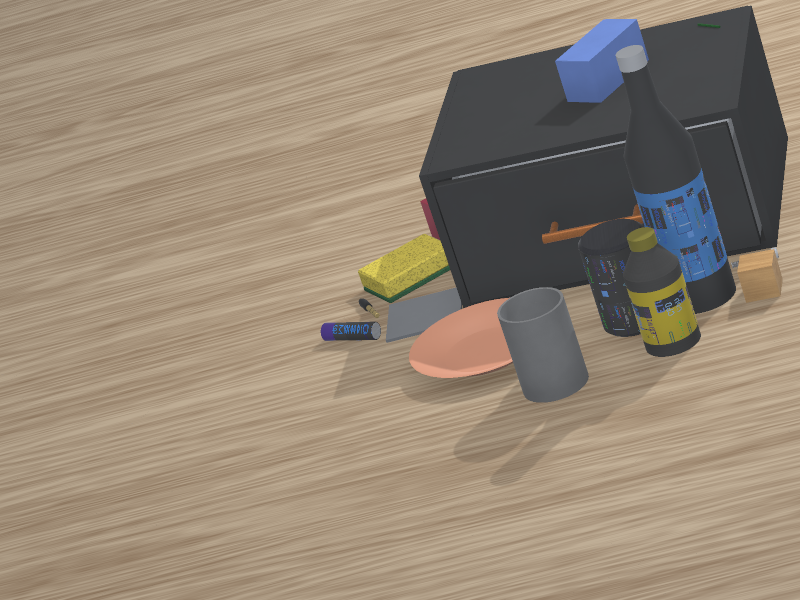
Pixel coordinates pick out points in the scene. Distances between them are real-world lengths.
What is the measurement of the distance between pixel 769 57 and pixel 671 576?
3.801 feet

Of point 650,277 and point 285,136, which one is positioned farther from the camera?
point 285,136

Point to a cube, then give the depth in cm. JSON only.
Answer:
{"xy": [760, 275], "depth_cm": 328.8}

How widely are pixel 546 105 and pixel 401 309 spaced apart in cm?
29.0

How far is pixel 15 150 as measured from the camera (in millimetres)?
4391

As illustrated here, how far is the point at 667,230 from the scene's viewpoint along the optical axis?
327.7 centimetres

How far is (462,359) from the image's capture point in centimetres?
338.5

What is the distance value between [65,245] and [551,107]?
0.830 meters

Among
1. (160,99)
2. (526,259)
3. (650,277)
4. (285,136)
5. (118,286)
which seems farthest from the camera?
(160,99)

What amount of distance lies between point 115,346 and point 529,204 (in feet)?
1.940

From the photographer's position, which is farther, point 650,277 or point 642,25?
point 642,25

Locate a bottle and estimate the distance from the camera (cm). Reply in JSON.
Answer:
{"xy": [673, 187], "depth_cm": 325.2}

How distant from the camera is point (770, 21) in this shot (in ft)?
13.006

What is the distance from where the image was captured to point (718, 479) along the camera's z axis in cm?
300.3

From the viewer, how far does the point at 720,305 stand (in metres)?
3.319

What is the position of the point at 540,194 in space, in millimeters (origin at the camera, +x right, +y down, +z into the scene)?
(156, -117, 3402)

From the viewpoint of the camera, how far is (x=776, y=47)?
12.746ft

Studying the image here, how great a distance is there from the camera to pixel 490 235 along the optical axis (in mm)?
3437

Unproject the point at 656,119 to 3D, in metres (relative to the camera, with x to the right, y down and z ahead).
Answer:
(0.271, -0.191, 3.237)
